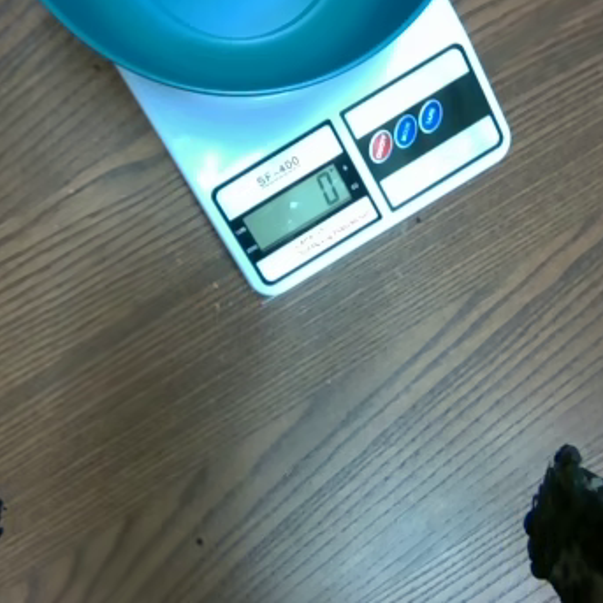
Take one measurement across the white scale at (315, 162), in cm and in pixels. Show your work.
Actual span ≈ 15.1 cm
Edge pixels: (192, 188), (462, 26)
Apparent span = √((462 − 192)² + (188 − 26)²) = 315 px
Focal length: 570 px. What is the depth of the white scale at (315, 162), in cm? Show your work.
Distance from the camera = focal length × actual span / apparent span = 570 × 15.1 / 315 = 27.3 cm
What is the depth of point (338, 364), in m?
0.309
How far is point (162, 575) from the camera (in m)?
0.316
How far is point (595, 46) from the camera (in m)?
0.300
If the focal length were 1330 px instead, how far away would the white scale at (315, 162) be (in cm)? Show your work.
Distance from the camera = focal length × actual span / apparent span = 1330 × 15.1 / 315 = 63.8 cm
